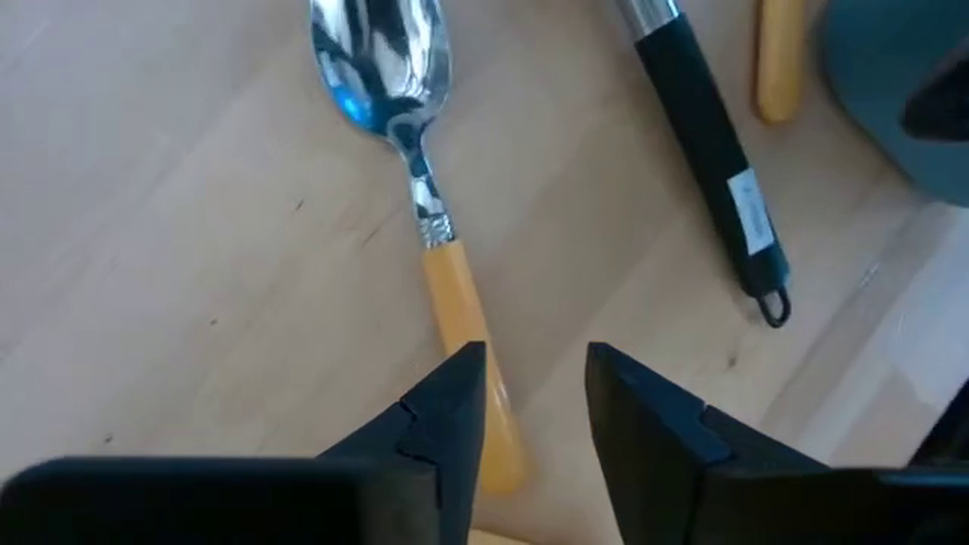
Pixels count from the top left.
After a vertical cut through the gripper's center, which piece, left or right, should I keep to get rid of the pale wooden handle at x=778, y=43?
left
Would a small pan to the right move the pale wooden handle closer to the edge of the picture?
no
